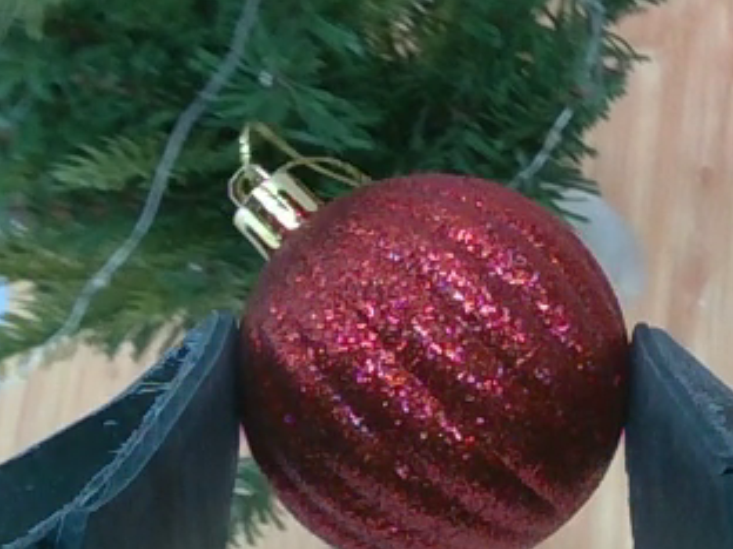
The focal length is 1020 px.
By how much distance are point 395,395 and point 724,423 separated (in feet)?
0.136

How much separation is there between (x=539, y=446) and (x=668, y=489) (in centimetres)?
1.9

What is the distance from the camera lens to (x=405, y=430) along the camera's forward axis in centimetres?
12.7

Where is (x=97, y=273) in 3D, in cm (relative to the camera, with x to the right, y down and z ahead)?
(-5.5, 0.0, 21.4)

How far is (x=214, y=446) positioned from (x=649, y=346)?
5.7cm

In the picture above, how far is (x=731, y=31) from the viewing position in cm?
49.7

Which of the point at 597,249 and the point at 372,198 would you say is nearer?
the point at 372,198

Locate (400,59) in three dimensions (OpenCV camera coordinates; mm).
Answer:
(8, -50, 232)

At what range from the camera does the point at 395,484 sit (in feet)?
0.421

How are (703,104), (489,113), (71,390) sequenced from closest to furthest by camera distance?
(489,113) < (703,104) < (71,390)

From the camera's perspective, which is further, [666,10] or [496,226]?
[666,10]

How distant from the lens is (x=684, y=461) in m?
0.107

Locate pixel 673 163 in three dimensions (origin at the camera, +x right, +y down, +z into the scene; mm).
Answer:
(156, -57, 503)

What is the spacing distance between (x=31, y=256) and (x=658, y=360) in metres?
0.139

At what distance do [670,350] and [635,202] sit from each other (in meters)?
0.396

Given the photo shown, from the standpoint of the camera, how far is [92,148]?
0.195 metres

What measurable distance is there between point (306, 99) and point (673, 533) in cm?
10.9

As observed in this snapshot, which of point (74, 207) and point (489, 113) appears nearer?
point (74, 207)

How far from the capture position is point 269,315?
0.137 metres

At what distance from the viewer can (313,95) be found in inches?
7.48

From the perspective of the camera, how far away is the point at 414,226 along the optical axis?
139mm

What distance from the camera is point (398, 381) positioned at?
0.128 m

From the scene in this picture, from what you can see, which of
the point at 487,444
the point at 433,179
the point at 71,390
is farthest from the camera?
the point at 71,390
